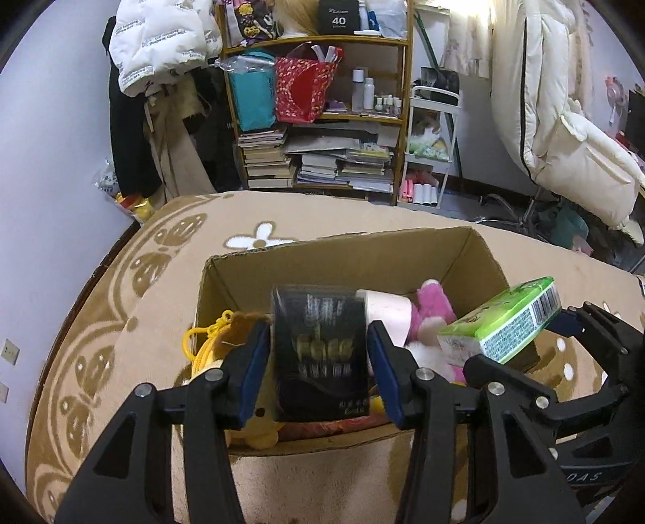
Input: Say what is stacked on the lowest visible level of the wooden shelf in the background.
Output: Stacks of books and papers are piled there.
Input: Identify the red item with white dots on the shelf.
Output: A bag
Input: Based on this photo, what's the distance between the spot at pixel (487,194) and the plush toys at (433,318)?
Output: 51.9 in
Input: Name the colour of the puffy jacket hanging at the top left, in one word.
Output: White
Input: For the plush toys at (433,318) and the spot at pixel (434,221), which is farther from the camera?
Output: the spot at pixel (434,221)
Input: Measure the straight-line distance from the black tissue pack at (320,350) to the cardboard box at (343,262).
Output: 4.7 in
